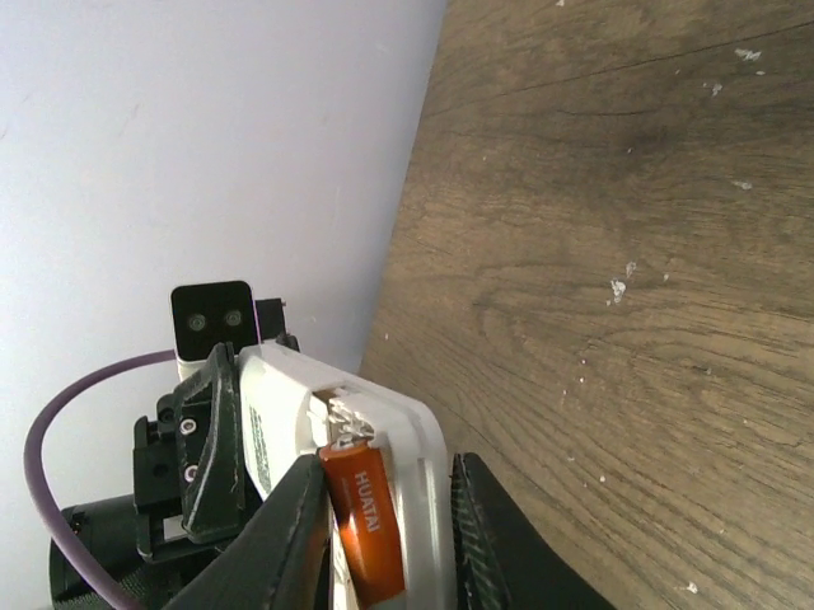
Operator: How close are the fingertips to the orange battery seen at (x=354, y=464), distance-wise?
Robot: About 19 millimeters from the orange battery seen at (x=354, y=464).
